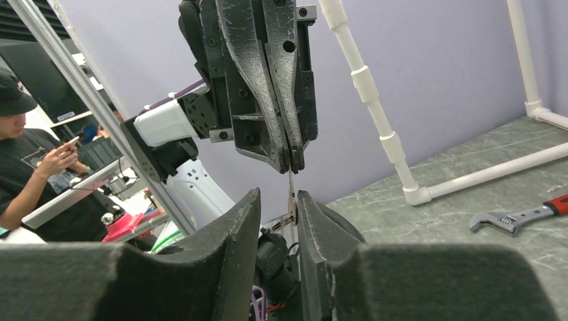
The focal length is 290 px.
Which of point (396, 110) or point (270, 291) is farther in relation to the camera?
point (396, 110)

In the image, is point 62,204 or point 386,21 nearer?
point 386,21

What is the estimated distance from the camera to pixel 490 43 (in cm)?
71.6

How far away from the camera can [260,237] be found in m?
0.541

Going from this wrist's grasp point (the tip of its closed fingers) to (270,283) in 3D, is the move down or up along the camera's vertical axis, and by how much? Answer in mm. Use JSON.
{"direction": "down", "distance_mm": 213}

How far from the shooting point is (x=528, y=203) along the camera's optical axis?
0.521 m

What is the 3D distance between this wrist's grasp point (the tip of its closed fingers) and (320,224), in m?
0.056

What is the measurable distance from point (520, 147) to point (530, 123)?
11.3 centimetres

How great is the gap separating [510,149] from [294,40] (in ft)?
2.354

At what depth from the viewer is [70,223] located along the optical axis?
123.3 cm

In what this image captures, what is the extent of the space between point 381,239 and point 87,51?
0.849 m

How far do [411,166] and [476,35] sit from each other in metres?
0.361

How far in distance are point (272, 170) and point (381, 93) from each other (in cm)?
35.8

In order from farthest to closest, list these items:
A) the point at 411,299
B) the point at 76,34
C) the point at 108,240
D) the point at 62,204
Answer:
the point at 108,240, the point at 62,204, the point at 76,34, the point at 411,299

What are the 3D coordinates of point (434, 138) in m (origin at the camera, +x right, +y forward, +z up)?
(0.402, 0.801, 0.057)

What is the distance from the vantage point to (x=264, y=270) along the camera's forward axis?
512mm

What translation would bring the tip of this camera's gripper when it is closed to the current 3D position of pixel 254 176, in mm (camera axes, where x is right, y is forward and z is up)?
(-94, 677, -30)

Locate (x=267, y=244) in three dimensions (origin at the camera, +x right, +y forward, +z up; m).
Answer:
(-0.040, 0.536, -0.157)

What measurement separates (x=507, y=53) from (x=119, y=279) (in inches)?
37.01

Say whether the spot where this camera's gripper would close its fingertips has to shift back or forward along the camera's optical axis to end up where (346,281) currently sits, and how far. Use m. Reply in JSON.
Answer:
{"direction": "back", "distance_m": 0.115}

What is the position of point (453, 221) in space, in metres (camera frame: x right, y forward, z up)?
(0.320, 0.563, -0.122)

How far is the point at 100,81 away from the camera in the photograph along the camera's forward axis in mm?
751

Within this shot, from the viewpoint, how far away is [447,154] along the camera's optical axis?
77.2 cm

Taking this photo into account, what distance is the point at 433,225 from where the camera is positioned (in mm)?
580

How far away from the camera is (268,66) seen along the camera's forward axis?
0.551ft

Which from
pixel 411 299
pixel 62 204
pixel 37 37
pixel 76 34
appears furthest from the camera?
pixel 62 204
